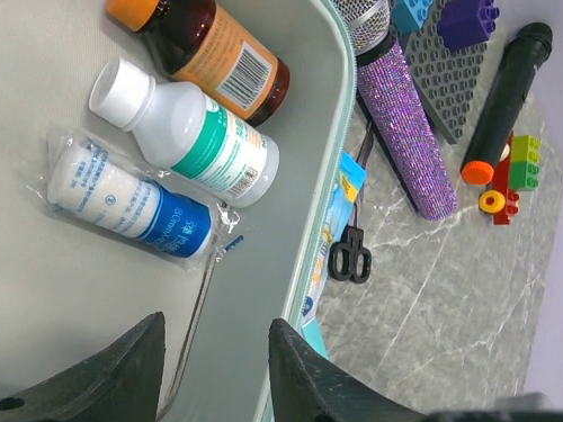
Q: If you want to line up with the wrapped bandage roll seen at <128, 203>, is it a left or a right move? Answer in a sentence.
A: For alignment with the wrapped bandage roll seen at <128, 203>, the direction of travel is left.
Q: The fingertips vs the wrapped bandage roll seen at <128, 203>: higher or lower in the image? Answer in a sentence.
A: The fingertips are lower in the image.
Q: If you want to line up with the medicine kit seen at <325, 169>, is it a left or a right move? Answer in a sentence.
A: For alignment with the medicine kit seen at <325, 169>, the direction of travel is right.
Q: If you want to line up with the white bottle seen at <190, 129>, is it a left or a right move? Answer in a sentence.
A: For alignment with the white bottle seen at <190, 129>, the direction of travel is left.
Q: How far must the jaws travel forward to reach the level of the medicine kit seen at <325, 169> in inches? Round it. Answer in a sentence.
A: In the gripper's forward direction, the gap from the tips to the medicine kit seen at <325, 169> measures 4 inches.
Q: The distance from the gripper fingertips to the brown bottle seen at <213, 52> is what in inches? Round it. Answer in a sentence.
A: The gap between the jaw tips and the brown bottle seen at <213, 52> is about 6 inches.
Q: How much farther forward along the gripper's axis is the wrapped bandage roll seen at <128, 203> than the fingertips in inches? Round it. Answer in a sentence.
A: The fingertips would come level with the wrapped bandage roll seen at <128, 203> after a forward move of 3 inches.
